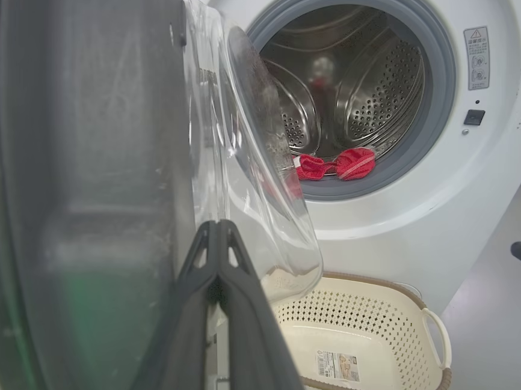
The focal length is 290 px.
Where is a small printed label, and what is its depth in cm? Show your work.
Pixel: (336, 363)
Edge pixels: (317, 362), (358, 369)
Size in the image = sqrt((358 - 317)^2 + (369 - 362)^2) = 42 px
Physical size: about 8.2 cm
Distance = focal length * physical size / size in the image = 290 * 8.2 / 42 = 56.6 cm
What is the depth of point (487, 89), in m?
0.378
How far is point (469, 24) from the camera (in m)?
0.347
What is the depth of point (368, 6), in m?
0.382
